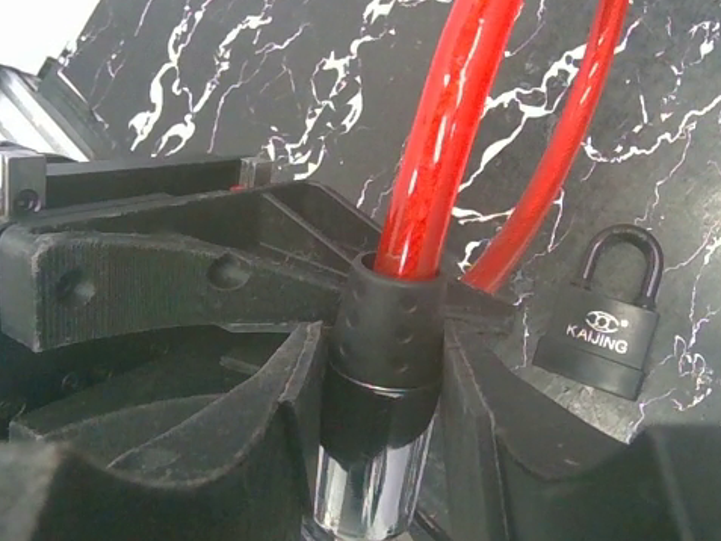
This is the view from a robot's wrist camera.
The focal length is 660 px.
Q1. Less than 33cm from the camera: is that where pixel (440, 18) is? (yes/no)
A1. No

Q2. From the camera, how far is pixel (365, 369)? Measure in cm. Digits only.
A2. 13.2

Q3. What's the as-the-crow-flies distance from pixel (274, 70) to pixel (440, 18)? Measure in cm. Digits only.
A3. 13.0

Q4. Can you tell how far pixel (647, 531) is from the camera? Measure in cm. Digits only.
A4. 3.7

Q5. Distance of pixel (153, 177) from the lens? Measure in cm. Digits only.
A5. 17.3

